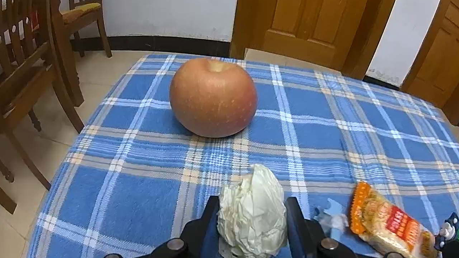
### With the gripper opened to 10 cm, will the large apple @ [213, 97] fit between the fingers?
yes

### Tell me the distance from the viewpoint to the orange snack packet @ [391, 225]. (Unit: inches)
5.3 in

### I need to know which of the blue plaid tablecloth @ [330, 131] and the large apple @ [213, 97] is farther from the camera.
the blue plaid tablecloth

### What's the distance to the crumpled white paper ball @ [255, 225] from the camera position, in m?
0.091 m

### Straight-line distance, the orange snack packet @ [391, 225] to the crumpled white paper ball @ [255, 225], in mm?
114 mm

